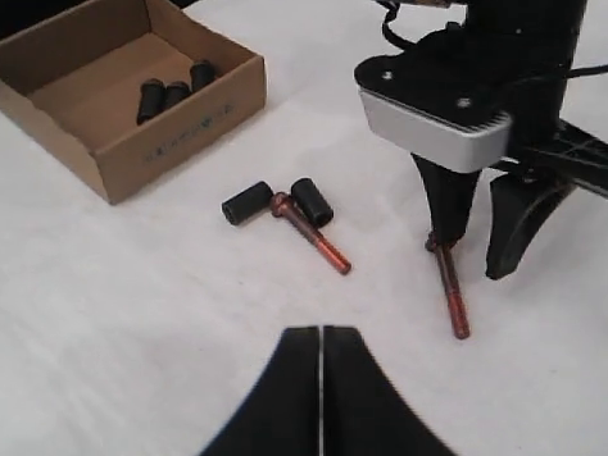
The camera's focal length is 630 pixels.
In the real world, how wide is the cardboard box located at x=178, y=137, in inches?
6.0 inches
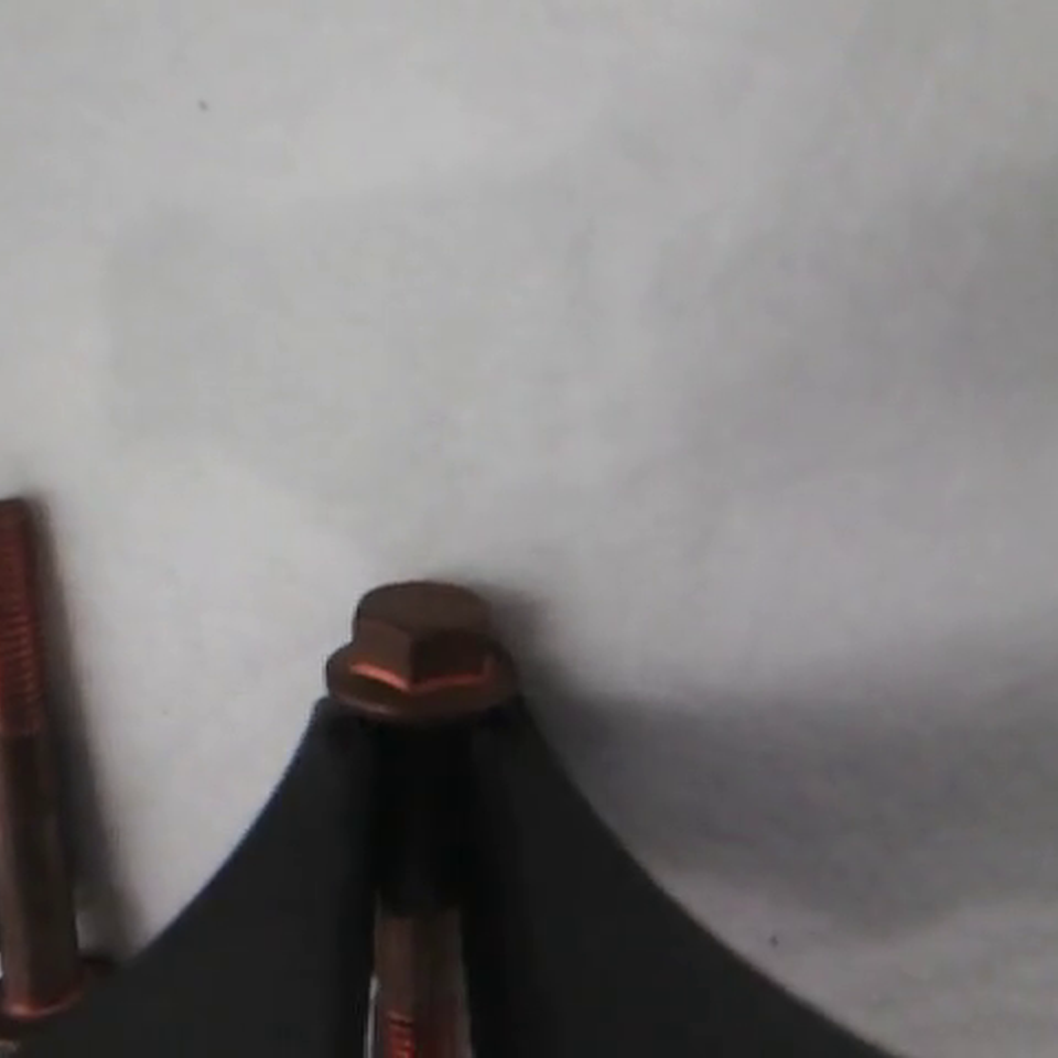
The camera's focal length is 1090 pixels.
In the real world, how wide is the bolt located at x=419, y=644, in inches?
0.7 inches
